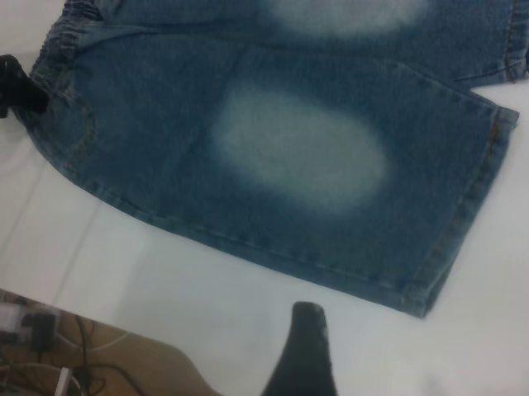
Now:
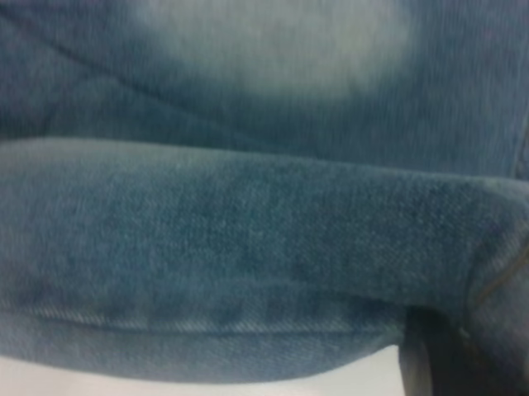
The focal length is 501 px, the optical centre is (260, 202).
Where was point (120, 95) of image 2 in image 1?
[256, 51]
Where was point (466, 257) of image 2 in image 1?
out of view
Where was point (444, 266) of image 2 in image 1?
out of view
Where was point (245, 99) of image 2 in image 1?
[328, 37]
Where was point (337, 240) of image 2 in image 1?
out of view
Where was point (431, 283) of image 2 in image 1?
out of view
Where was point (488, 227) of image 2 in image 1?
out of view
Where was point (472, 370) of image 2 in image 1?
on the gripper
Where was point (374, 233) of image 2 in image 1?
out of view
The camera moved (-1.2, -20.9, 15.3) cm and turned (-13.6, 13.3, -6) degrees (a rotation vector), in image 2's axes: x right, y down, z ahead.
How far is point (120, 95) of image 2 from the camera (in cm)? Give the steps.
Match in image 1: (256, 51)
Lens distortion: small
Corrected for the turn = (256, 51) rotated by (13.6, -13.3, 6) degrees = (155, -105)
Disparity in y = -105 − 95 = -200 px
Pixels from centre = -105 − 202 = -307 px
Depth = (focal length × move down − pixels from centre × move ahead) / disparity = (501 × (-20.9) − (-307) × 15.3) / (-200) = (-10470.9 − (-4697.1)) / (-200) = -5773.8 / (-200) = 28.9 cm
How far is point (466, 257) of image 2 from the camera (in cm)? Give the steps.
Match in image 1: out of view, so can't triangulate
Estimated depth ≈ 11.6 cm
